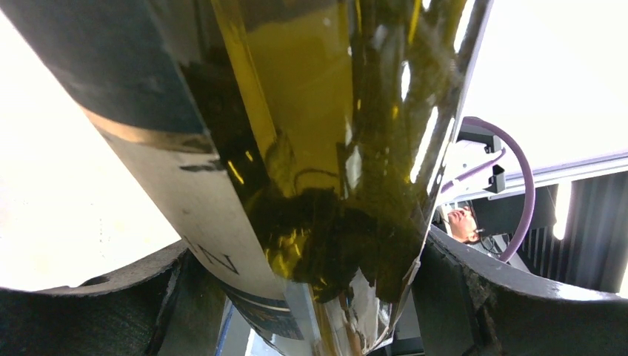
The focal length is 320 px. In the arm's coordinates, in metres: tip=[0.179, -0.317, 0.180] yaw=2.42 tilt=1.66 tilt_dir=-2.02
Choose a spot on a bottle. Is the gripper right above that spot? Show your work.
Bottle: pixel (321, 83)
Where the gripper would land: (34, 292)
Gap right in the image ~ -0.077 m (measured in the arm's xy plane; from this camera angle, the point appears right of the landing spot)
Gap up in the image ~ -0.061 m (measured in the arm's xy plane; from this camera angle, the point appears above the landing spot)
Image right, in the arm's axes = (cos(yaw), sin(yaw)) = (cos(2.42), sin(2.42)) = (-0.751, 0.661)
Image up, in the arm's axes = (-sin(yaw), cos(yaw)) = (-0.661, -0.751)
Move = gap right * image right + gap up * image up = -0.077 * (-0.751, 0.661) + (-0.061) * (-0.661, -0.751) = (0.098, -0.005) m
Target = tip + move = (0.179, -0.317) + (0.098, -0.005) = (0.277, -0.322) m
Length of the move = sqrt(0.098**2 + (-0.005)**2) = 0.098 m
Lined up (within 0.02 m)? 0.098 >= 0.02, so no
